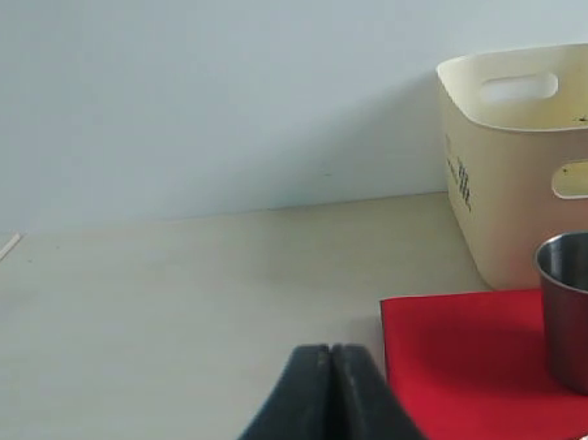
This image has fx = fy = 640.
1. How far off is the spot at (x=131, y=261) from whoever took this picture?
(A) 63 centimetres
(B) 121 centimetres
(A) 63 centimetres
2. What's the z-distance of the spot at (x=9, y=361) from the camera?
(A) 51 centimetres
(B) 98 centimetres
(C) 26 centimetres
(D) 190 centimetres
(A) 51 centimetres
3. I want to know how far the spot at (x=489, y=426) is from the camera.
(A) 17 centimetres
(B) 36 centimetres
(B) 36 centimetres
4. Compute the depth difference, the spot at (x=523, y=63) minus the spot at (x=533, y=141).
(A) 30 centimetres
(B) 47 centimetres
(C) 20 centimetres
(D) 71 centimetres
(C) 20 centimetres
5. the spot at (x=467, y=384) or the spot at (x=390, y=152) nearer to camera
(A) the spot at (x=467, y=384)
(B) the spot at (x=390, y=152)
(A) the spot at (x=467, y=384)
